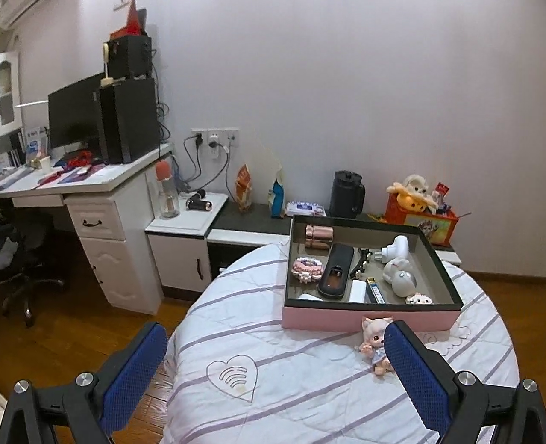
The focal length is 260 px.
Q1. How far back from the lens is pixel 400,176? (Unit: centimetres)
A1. 122.4 cm

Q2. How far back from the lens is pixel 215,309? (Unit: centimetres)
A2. 37.8 cm

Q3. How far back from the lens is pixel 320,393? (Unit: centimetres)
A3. 26.5 cm

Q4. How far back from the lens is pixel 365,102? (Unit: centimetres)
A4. 108.7 cm

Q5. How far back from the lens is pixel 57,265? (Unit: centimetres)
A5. 143.7 cm

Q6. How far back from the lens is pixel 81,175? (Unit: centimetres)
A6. 92.6 cm

